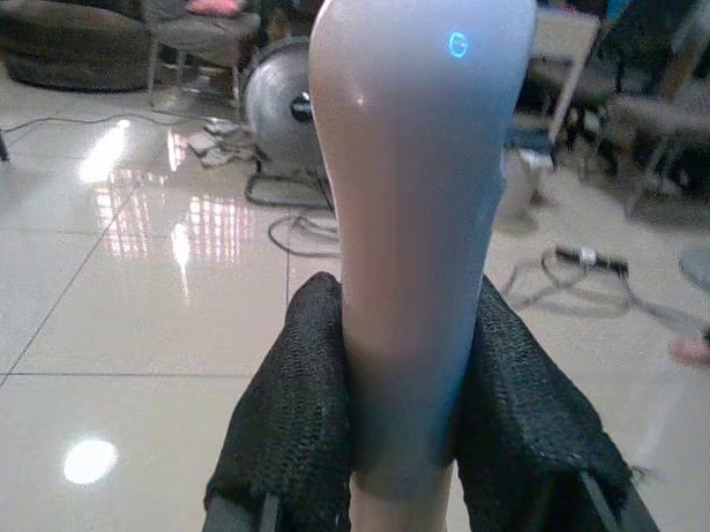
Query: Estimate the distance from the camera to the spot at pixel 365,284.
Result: ~62mm.
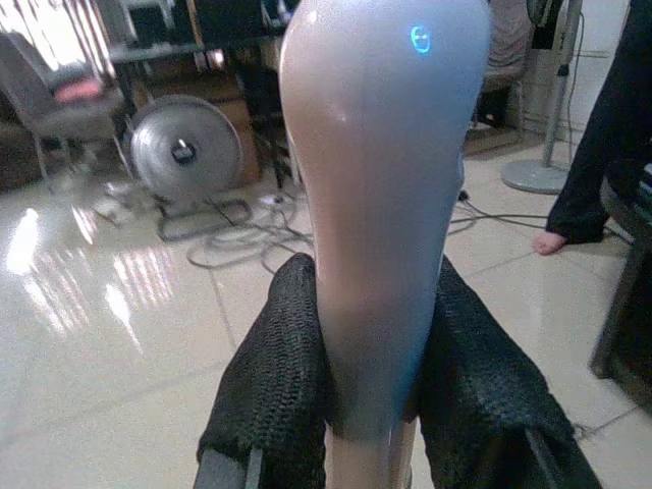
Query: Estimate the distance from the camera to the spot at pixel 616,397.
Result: ~865mm.
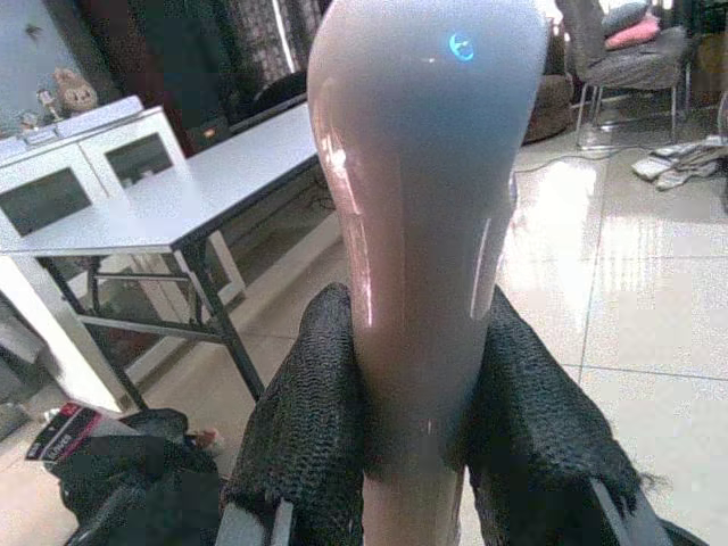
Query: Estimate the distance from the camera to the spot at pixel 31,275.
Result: ~1269mm.
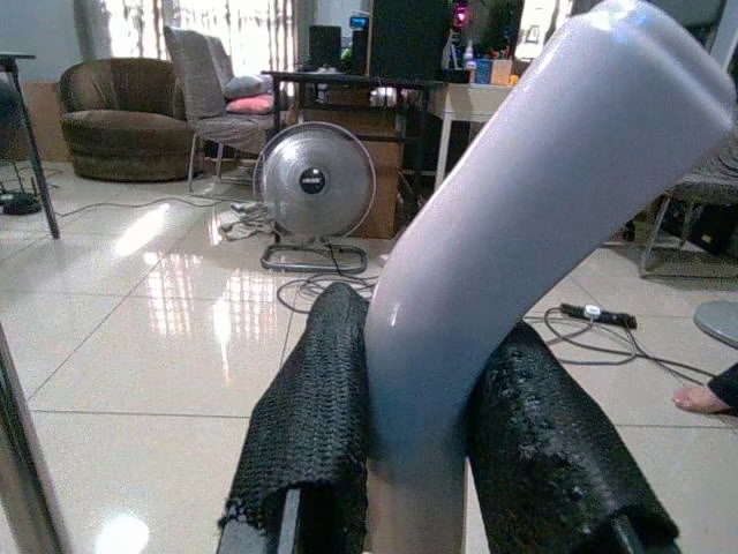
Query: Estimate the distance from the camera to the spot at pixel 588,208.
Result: ~64mm.
